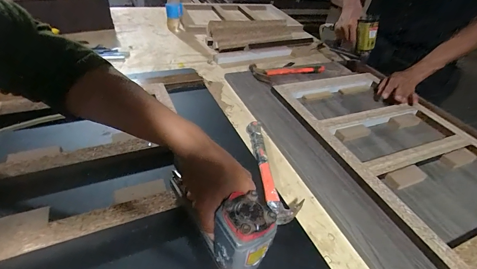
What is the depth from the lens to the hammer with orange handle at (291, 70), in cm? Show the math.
Edges: (248, 68), (324, 69)
True size across the line of sight: about 24.9 cm
Size in pixels = sqrt((324 - 248)^2 + (69 - 68)^2) = 76 px
Focal length: about 260 px
Distance from the camera = focal length * true size / size in pixels = 260 * 24.9 / 76 = 85.2 cm
